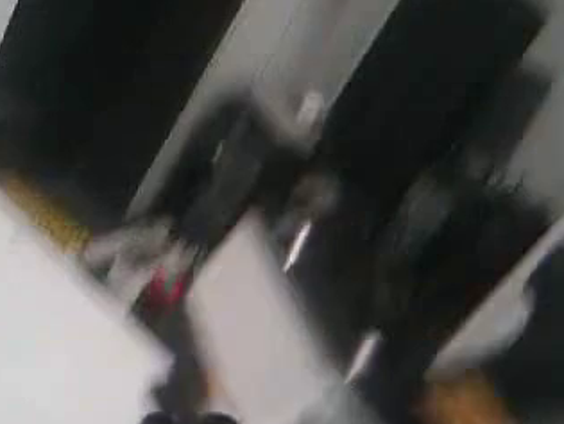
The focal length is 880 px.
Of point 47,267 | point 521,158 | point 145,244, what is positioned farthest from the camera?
point 521,158

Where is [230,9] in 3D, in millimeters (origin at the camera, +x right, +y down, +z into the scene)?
(-137, -527, 2322)

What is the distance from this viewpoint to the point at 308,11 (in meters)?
2.758

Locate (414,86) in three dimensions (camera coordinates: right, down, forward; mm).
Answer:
(498, -476, 3476)

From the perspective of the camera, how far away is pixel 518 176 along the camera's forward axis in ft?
10.922

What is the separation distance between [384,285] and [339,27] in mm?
954

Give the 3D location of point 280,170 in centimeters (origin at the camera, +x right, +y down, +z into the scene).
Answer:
(-0.6, -12.2, 262.8)

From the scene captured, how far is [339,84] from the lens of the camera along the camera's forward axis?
3.390 metres

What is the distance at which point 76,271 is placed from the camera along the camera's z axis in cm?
85.4

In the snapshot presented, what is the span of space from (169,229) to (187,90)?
0.414 m

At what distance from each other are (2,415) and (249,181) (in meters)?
1.922

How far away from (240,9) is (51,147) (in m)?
0.665

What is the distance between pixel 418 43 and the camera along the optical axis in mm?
3442

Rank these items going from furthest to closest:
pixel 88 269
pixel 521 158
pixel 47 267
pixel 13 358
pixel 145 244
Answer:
pixel 521 158 → pixel 145 244 → pixel 88 269 → pixel 47 267 → pixel 13 358

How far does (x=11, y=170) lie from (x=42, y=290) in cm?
158.9

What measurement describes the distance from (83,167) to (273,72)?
67.1 centimetres

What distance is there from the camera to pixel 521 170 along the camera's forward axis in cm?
332.2

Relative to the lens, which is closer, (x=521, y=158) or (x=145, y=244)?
(x=145, y=244)

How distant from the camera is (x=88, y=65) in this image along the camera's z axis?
2406mm

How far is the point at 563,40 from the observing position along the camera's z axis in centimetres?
320.7

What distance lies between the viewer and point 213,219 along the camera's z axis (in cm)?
258.4

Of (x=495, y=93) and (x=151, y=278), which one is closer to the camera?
(x=151, y=278)

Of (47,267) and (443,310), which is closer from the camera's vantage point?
(47,267)
